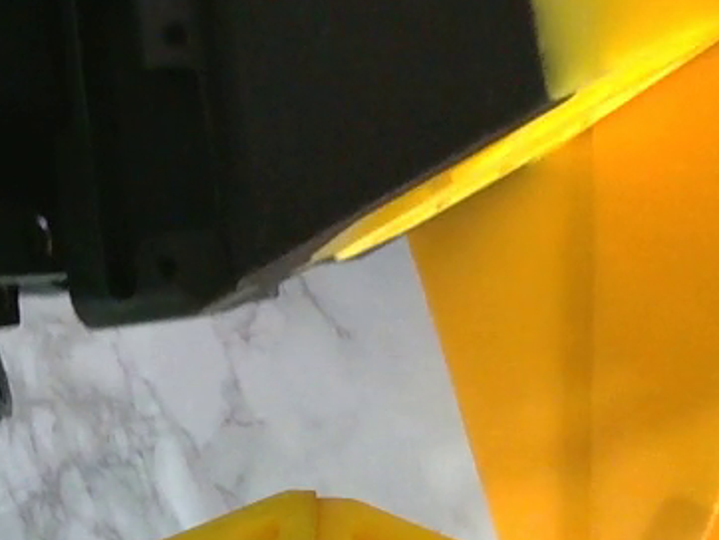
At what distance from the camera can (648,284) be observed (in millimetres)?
115

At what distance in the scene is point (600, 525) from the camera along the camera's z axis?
0.124m

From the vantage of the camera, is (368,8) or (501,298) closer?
(368,8)

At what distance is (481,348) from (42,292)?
0.242 feet

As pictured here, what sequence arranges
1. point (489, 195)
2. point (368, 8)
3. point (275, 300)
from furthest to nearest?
point (275, 300), point (489, 195), point (368, 8)

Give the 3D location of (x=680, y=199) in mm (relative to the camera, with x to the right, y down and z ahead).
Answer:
(44, -10, 109)

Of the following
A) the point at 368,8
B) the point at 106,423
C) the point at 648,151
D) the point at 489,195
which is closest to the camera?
the point at 368,8

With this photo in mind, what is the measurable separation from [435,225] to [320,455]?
62 mm

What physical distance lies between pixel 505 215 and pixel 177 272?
0.210ft

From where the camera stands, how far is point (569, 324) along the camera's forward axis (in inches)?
4.89

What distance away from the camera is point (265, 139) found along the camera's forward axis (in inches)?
2.96

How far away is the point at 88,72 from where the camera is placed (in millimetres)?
83

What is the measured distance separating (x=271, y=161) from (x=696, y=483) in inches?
3.09

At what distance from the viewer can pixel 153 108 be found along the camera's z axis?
0.084 metres

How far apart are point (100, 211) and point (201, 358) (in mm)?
121

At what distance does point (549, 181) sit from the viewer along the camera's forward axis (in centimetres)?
12.2

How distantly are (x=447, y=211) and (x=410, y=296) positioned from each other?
0.020 metres

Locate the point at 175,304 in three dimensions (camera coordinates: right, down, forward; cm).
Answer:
(-2.0, 0.4, 8.4)

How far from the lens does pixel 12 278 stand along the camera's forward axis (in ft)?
0.266

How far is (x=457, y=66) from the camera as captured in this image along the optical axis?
0.073 meters

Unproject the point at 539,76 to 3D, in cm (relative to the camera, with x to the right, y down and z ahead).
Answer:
(1.7, -1.8, 7.3)

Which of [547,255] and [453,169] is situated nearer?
[453,169]

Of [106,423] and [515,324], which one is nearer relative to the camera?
[515,324]
